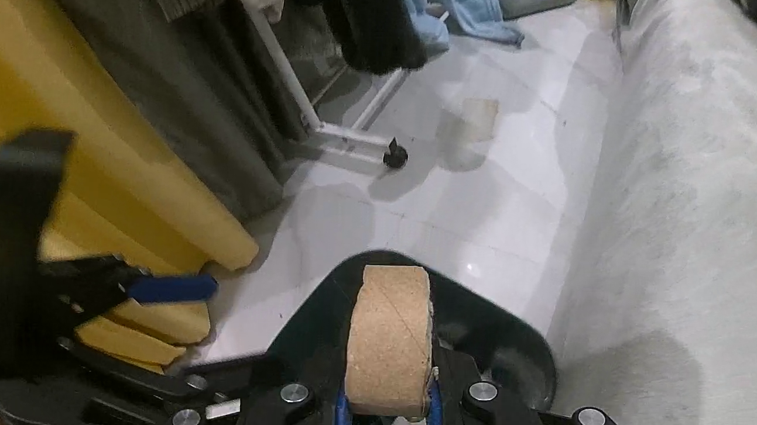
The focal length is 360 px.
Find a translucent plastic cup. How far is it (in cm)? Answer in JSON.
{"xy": [474, 123], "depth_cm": 75.6}
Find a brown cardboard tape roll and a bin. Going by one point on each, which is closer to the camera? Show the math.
Brown cardboard tape roll: at (389, 339), depth ≈ 8.7 cm
Bin: at (509, 328), depth ≈ 27.2 cm
Comparison: 8.7 < 27.2
Answer: brown cardboard tape roll
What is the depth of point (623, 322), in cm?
15.4
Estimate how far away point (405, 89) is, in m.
0.872
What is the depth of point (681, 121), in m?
0.178
